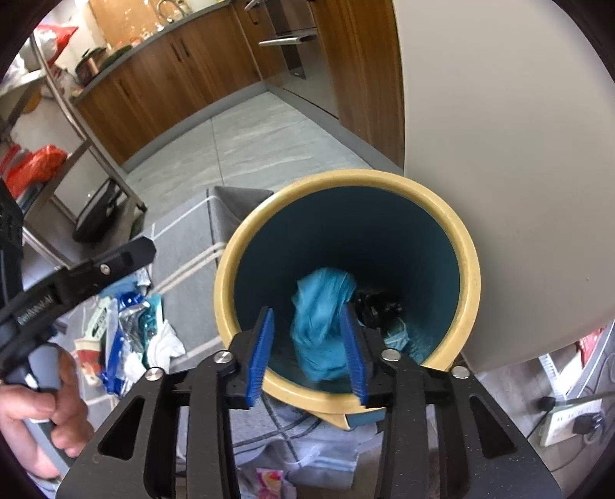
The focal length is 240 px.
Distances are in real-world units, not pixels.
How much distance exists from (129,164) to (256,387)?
6.278ft

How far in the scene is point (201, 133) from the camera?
1.224 metres

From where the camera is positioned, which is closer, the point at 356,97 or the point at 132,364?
the point at 132,364

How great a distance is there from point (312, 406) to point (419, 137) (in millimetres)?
289

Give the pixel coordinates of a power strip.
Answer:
(565, 422)

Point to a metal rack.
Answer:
(77,127)

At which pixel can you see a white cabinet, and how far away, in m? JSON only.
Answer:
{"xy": [500, 154], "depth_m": 0.135}

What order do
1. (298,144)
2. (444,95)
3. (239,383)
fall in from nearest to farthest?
1. (239,383)
2. (444,95)
3. (298,144)

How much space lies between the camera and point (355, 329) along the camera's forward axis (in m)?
0.097

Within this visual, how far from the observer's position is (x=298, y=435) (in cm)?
17.9

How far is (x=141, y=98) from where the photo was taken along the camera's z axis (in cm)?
99.3

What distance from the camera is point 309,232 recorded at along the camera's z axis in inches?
12.80

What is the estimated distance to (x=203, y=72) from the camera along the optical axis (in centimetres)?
107.3

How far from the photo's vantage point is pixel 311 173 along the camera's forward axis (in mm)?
712

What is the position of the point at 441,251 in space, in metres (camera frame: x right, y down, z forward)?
(0.143, -0.002, 0.227)

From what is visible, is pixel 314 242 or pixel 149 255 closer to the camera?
pixel 149 255

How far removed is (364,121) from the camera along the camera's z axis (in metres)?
0.522

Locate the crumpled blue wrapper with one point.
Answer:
[321, 323]

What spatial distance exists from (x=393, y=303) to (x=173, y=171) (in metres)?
1.184

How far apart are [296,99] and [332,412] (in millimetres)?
1143

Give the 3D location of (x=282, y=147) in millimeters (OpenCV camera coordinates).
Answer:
(-100, -412, 846)
